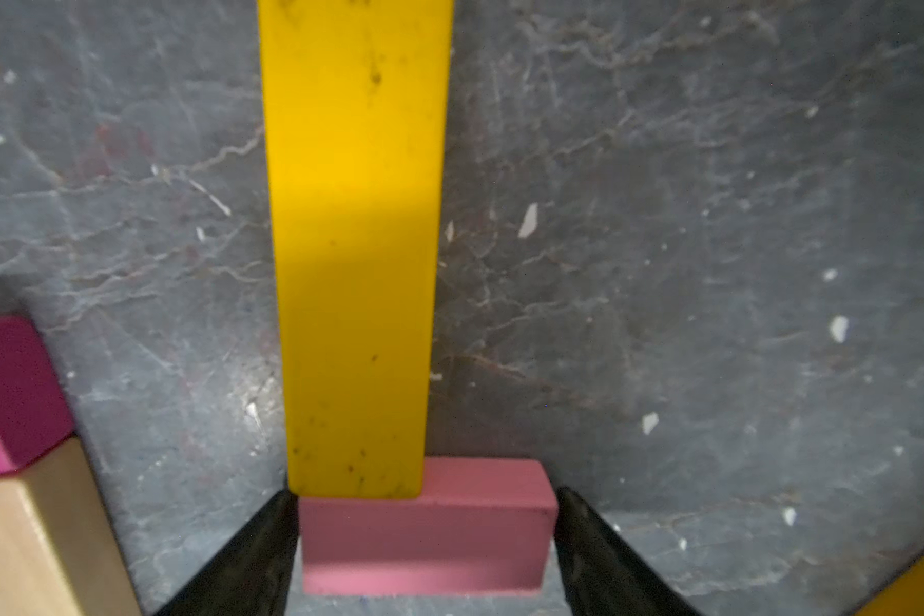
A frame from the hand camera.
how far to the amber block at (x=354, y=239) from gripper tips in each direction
1.5 cm to the left, 7.0 cm up, 0.2 cm back
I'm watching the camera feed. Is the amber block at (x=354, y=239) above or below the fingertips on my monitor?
above
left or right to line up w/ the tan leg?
left
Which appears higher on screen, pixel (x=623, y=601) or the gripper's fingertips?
the gripper's fingertips
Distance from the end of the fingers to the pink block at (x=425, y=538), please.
1.4 cm
